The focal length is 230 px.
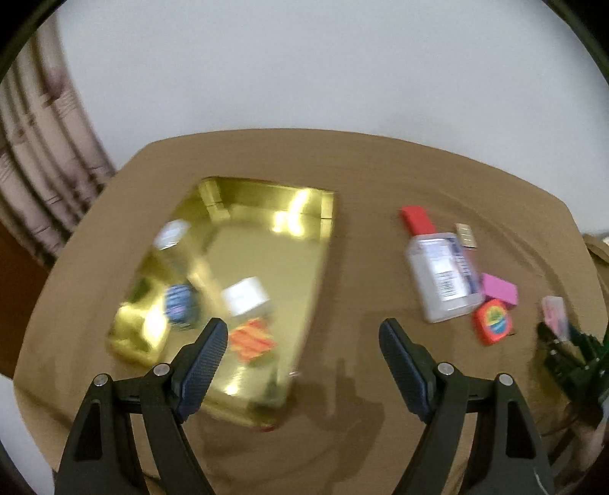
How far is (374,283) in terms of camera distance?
8.46 inches

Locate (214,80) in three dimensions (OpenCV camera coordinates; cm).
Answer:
(-18.3, -36.4, 33.8)

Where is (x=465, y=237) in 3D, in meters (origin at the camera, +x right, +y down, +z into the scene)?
(0.192, -0.027, 0.228)

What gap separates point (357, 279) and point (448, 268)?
0.090 meters

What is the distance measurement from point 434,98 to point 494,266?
12.40 inches

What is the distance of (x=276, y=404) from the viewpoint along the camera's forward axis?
16.0cm

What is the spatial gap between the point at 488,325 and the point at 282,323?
201 mm

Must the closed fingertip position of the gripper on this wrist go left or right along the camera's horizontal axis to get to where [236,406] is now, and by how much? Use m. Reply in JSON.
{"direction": "left", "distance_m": 0.056}

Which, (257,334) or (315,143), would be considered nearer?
(257,334)

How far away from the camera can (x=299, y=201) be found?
0.254 meters

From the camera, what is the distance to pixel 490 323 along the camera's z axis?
0.544 ft

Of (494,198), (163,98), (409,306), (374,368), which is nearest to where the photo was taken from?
(374,368)

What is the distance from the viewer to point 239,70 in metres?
0.319

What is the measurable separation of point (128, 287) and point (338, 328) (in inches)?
9.97

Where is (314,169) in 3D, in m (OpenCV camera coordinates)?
(0.014, -0.132, 0.320)

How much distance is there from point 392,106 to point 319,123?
14.8 centimetres

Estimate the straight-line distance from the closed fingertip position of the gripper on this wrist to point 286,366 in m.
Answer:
0.074

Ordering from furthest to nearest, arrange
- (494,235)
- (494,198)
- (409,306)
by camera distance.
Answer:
(494,198), (494,235), (409,306)

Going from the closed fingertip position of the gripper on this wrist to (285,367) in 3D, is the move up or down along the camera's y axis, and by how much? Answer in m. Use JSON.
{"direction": "down", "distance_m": 0.055}

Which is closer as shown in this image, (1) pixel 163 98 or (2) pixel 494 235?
(2) pixel 494 235

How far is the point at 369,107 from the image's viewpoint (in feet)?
1.139

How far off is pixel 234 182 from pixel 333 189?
128mm

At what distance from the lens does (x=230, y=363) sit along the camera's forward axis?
18.0cm

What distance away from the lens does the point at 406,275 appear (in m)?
0.217

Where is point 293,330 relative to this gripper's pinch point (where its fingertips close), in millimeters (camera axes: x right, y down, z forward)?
(-10, 27, 66)

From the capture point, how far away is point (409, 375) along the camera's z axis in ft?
0.231

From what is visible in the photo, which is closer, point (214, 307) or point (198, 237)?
point (214, 307)
